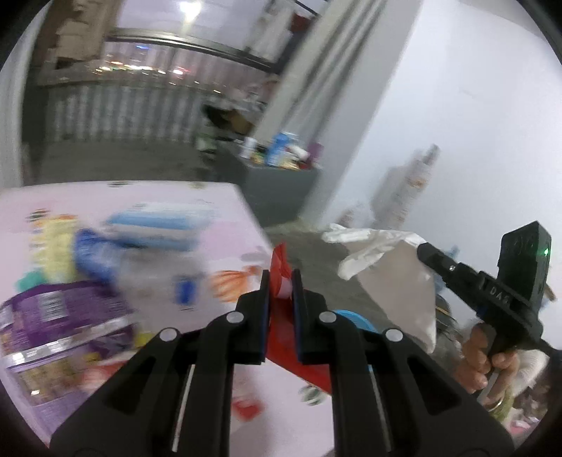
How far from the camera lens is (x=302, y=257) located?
121.8cm

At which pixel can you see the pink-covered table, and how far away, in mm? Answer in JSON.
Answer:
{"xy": [224, 210], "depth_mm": 456}

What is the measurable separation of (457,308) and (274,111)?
1.914 m

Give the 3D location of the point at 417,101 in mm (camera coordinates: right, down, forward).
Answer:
(978, -895, 1156)

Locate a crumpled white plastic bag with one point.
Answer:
(397,281)

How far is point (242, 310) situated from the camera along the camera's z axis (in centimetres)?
8.4

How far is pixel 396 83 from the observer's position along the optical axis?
0.987 metres

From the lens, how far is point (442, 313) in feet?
2.995

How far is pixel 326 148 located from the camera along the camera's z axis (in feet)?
4.517

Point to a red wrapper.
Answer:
[279, 258]

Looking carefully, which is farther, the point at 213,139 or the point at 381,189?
the point at 213,139

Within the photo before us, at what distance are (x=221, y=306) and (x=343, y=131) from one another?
130.9 cm

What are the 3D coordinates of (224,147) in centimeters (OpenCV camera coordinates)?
(-30.4, -39.9, 105.4)

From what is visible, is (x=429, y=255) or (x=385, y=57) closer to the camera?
(x=429, y=255)

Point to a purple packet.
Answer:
(52, 316)

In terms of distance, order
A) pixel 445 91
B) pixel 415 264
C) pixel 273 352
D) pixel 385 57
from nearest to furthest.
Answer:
pixel 273 352
pixel 415 264
pixel 385 57
pixel 445 91

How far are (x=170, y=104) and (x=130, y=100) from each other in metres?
0.429

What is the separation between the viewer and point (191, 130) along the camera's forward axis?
1.936 meters

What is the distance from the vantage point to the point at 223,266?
33.2cm

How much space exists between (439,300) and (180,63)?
274.0 cm

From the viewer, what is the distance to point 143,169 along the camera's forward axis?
133.8 cm
